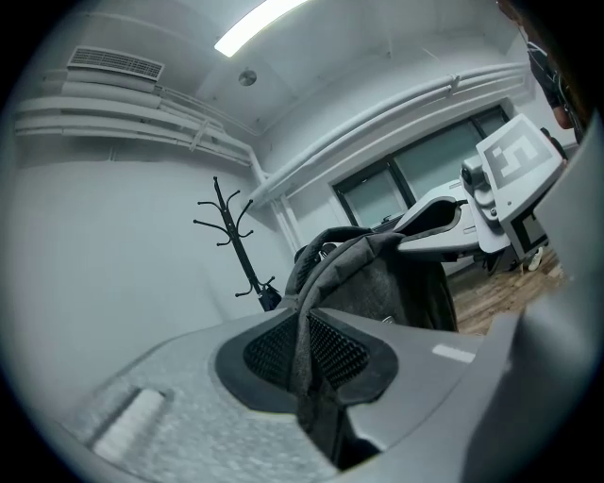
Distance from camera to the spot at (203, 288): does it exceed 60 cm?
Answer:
Yes.
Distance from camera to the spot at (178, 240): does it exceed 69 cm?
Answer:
Yes.
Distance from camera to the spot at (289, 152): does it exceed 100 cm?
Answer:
Yes.
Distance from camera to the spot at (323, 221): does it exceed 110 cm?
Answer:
Yes.
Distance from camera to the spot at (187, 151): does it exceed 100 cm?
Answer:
Yes.
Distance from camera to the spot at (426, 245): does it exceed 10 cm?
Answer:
Yes.
